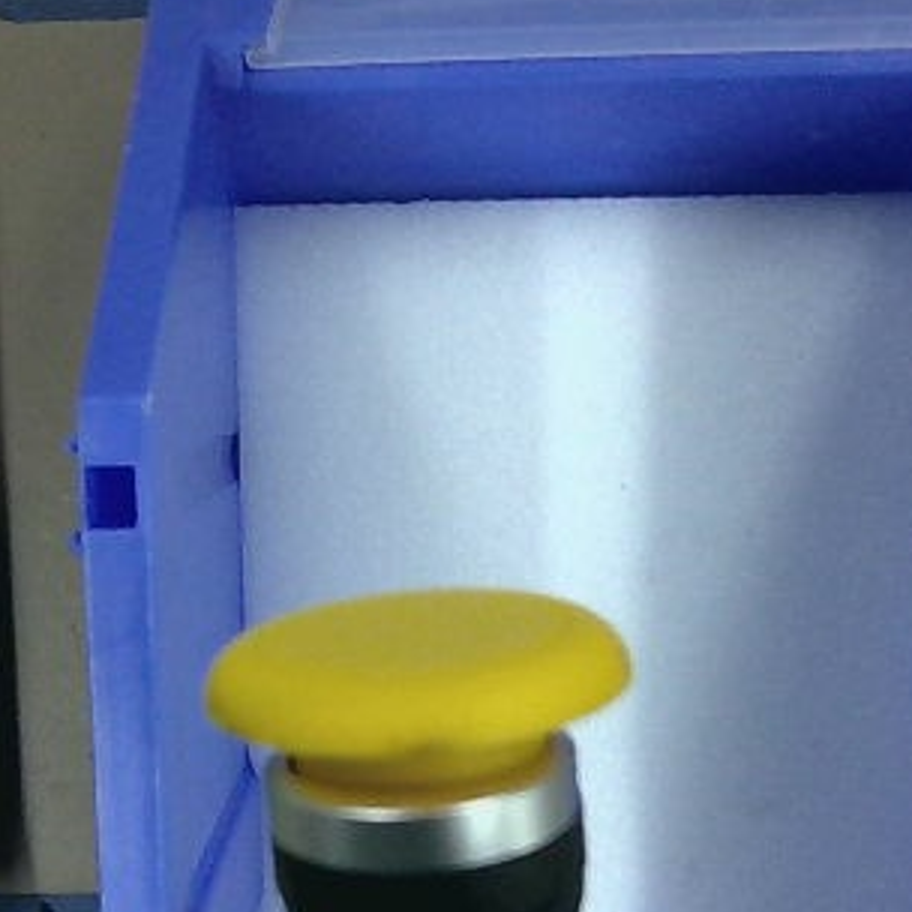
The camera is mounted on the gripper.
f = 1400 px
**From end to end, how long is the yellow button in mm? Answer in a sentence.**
It comes to about 40 millimeters.

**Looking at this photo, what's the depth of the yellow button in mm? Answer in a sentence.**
It's about 124 millimeters away.

